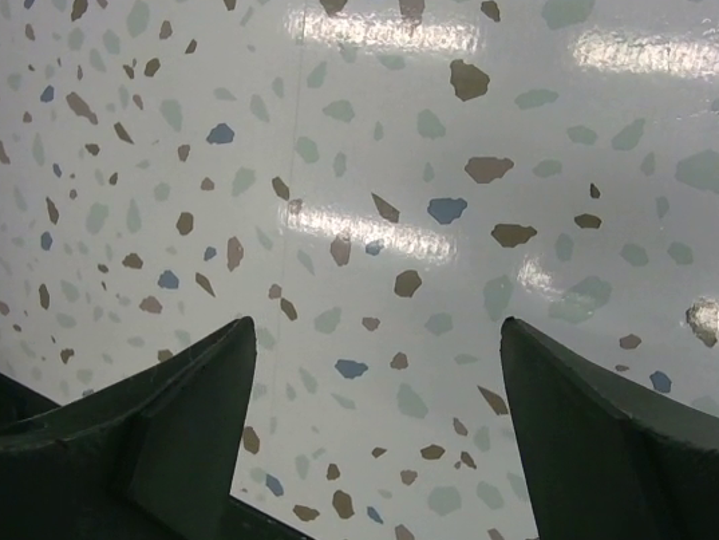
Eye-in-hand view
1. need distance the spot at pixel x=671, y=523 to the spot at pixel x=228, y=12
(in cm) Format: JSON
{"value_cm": 28.6}
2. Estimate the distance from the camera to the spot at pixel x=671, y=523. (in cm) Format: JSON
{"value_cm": 6.1}
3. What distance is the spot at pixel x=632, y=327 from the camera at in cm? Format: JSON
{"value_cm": 21.3}
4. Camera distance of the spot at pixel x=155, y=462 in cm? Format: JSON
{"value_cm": 8.5}
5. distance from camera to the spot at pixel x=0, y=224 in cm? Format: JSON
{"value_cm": 41.0}
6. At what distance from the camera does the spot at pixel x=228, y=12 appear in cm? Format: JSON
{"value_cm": 27.2}
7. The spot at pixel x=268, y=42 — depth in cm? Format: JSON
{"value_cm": 26.4}
